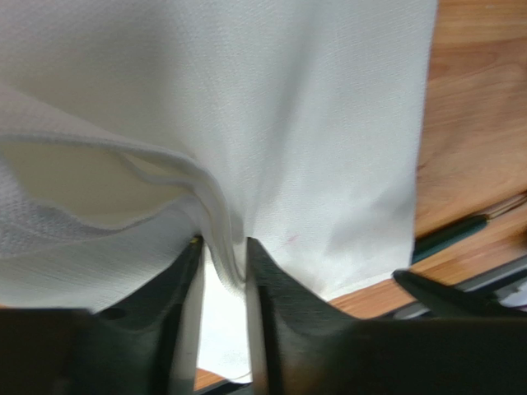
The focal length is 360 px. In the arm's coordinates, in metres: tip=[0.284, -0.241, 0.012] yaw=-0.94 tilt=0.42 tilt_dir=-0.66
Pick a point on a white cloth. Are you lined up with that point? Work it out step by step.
White cloth: pixel (98, 129)
Spot straight below the gripper: (224, 244)
Gap right in the image ≈ -0.036 m
Gap up in the image ≈ 0.062 m
Image right, in the arm's axes = (cos(yaw), sin(yaw)) = (cos(-0.94), sin(-0.94)) = (0.590, -0.808)
Image up, in the arm's axes = (-sin(yaw), cos(yaw)) = (0.808, 0.590)
Move = gap right * image right + gap up * image up = -0.036 * (0.590, -0.808) + 0.062 * (0.808, 0.590) = (0.029, 0.066) m
Goal = tip + move = (0.284, -0.241) + (0.029, 0.066) = (0.313, -0.175) m
Distance to move = sqrt(0.029^2 + 0.066^2) = 0.072 m
Lined up (within 0.02 m)? 0.072 >= 0.02, so no
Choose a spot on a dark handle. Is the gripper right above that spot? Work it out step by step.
Dark handle: pixel (464, 228)
Spot straight below the gripper: (224, 244)
Gap right in the image ≈ 0.190 m
Gap up in the image ≈ -0.073 m (measured parallel to the ground, though from here the point appears above the landing spot)
Image right, in the arm's axes = (cos(yaw), sin(yaw)) = (cos(-0.94), sin(-0.94)) = (0.590, -0.808)
Image up, in the arm's axes = (-sin(yaw), cos(yaw)) = (0.808, 0.590)
Move = gap right * image right + gap up * image up = 0.190 * (0.590, -0.808) + (-0.073) * (0.808, 0.590) = (0.053, -0.197) m
Goal = tip + move = (0.284, -0.241) + (0.053, -0.197) = (0.337, -0.438) m
Distance to move = sqrt(0.053^2 + (-0.197)^2) = 0.204 m
Lined up (within 0.02 m)? 0.204 >= 0.02, so no
